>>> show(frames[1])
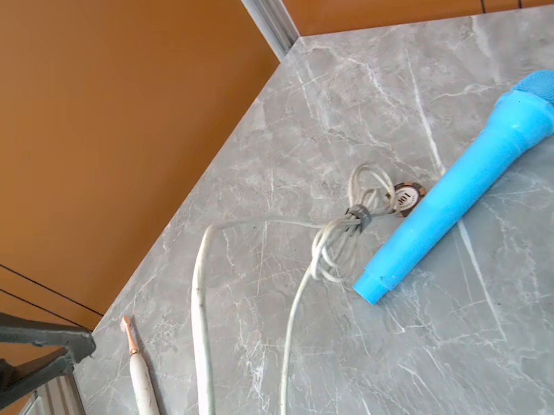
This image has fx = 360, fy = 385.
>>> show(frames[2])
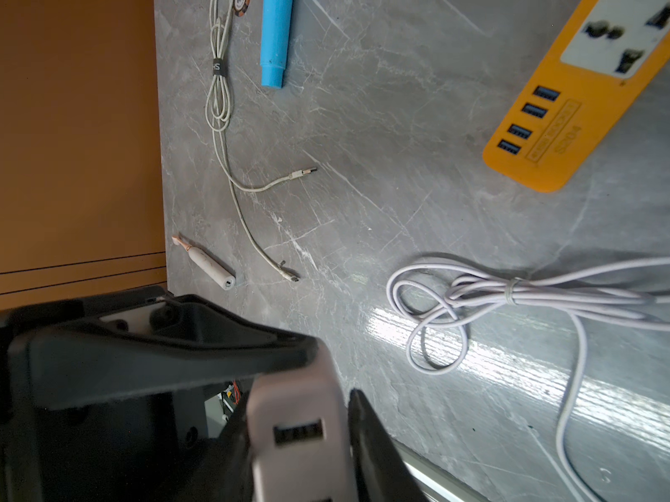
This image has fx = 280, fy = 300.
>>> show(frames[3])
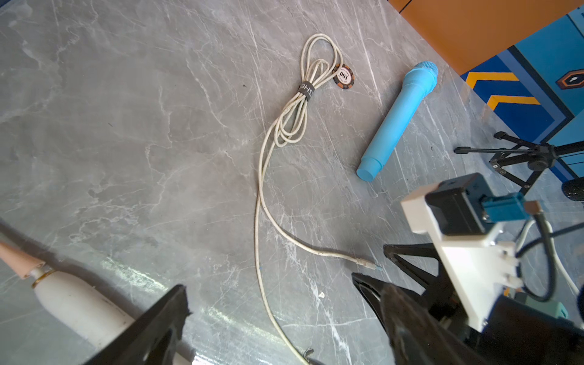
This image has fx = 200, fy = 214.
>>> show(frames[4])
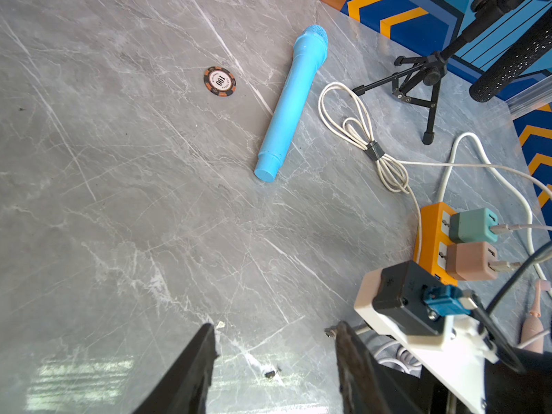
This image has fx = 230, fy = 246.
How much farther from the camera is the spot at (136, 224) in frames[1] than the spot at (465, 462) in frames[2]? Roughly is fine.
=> 38 cm
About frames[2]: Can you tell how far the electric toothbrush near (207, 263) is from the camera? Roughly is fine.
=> 47 cm
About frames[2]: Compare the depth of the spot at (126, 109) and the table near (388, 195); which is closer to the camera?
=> the table near (388, 195)
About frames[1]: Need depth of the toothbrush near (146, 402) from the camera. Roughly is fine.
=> 41 cm
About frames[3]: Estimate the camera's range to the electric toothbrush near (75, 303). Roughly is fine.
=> 15 cm
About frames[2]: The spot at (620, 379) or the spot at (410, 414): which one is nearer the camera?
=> the spot at (620, 379)
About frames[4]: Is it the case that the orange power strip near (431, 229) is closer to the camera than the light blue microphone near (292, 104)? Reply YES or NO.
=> NO
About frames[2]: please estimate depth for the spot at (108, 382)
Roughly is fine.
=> 7 cm
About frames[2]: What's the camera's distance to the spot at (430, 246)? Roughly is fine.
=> 26 cm
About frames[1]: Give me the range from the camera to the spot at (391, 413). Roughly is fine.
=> 30 cm
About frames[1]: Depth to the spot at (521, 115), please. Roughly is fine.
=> 35 cm
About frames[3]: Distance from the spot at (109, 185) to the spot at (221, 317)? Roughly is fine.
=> 16 cm
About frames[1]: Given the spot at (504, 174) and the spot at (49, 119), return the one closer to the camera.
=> the spot at (504, 174)
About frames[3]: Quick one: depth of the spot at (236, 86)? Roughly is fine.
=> 25 cm
